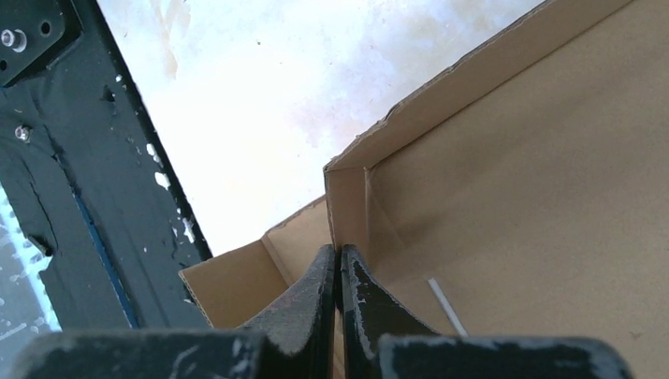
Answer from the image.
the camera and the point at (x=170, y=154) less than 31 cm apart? Yes.
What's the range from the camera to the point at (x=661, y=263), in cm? 15.1
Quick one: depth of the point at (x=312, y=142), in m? 0.200
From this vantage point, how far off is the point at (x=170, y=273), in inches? 9.2
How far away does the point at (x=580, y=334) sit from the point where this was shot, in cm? 16.3
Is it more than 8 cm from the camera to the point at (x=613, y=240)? Yes.
